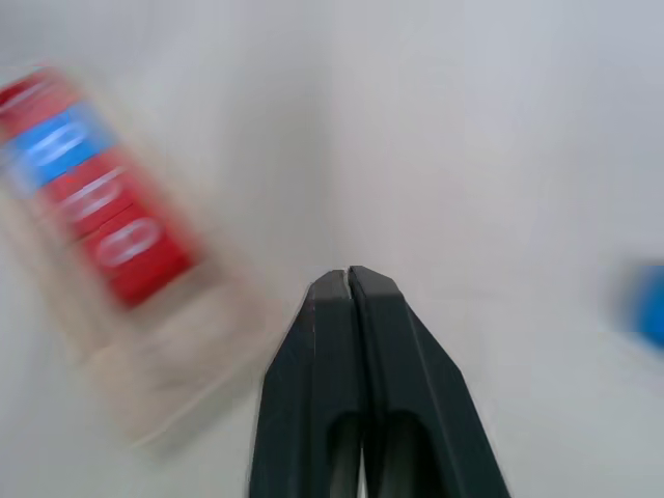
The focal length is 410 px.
Say which is more distant from the camera: the point at [203, 396] or the point at [336, 182]. Answer in a sentence.
Answer:
Comparing the point at [336, 182] and the point at [203, 396], the more distant object is the point at [336, 182].
What's the depth to the point at [176, 232]? In cm, please. Answer in a sentence.
Answer:
In this image, the depth of the point at [176, 232] is roughly 16.5 centimeters.
Seen from the camera, which is farther off, the point at [107, 340] or the point at [167, 176]? Answer in a sentence.
Answer:
Between the point at [107, 340] and the point at [167, 176], the more distant from the lens is the point at [167, 176].
Depth reading at the point at [154, 323]? In cm, please. Answer in a sentence.
Answer:
From where the picture was taken, the point at [154, 323] is about 15.1 centimeters away.
Compute the depth of the point at [76, 220] in camera coordinates. In cm, please. Answer in a sentence.
Answer:
In camera coordinates, the point at [76, 220] has a depth of 17.0 centimeters.
Estimate how far the point at [176, 232] lies from the point at [336, 182] in the physical scene. In cm, please. Answer in a sentence.
Answer:
The direct distance between the point at [336, 182] and the point at [176, 232] works out to 7.0 centimeters.
